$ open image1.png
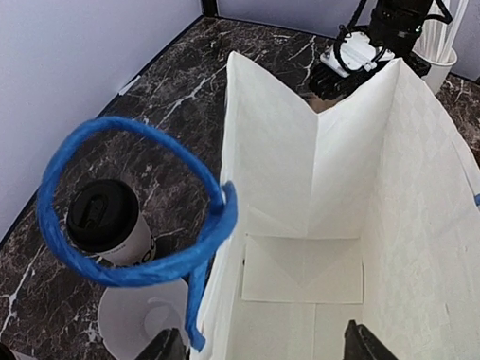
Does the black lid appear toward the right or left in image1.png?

Left.

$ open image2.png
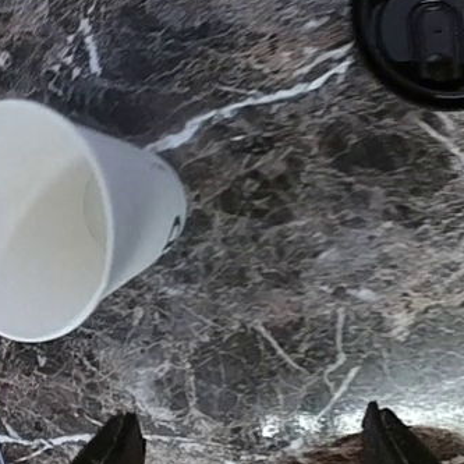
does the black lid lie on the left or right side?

Right.

